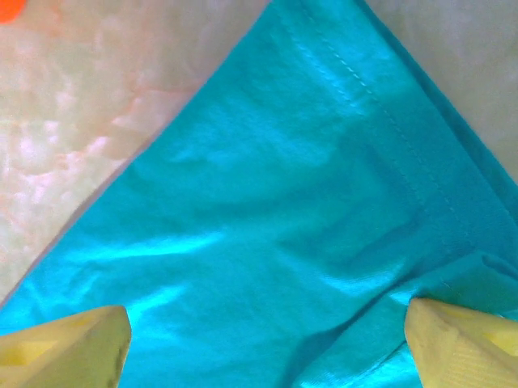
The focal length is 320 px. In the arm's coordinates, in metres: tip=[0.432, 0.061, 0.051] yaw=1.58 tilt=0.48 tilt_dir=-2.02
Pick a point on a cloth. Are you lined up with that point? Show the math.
Cloth: at (317, 193)
Spot straight below the gripper: (299, 275)
Gap right in the picture ≈ 0.006 m
Gap up in the picture ≈ 0.032 m
Picture right, in the arm's axes = (cos(yaw), sin(yaw)) = (cos(1.58), sin(1.58)) = (-0.009, 1.000)
Picture up, in the arm's axes = (-sin(yaw), cos(yaw)) = (-1.000, -0.009)
Move = gap right · picture right + gap up · picture up = 0.006 · (-0.009, 1.000) + 0.032 · (-1.000, -0.009) = (-0.032, 0.006) m
Target = tip + move = (0.432, 0.061) + (-0.032, 0.006) = (0.400, 0.067) m
Distance to move = √((-0.032)² + 0.006²) = 0.033 m
Lined up (within 0.02 m)? 0.033 ≥ 0.02, so no
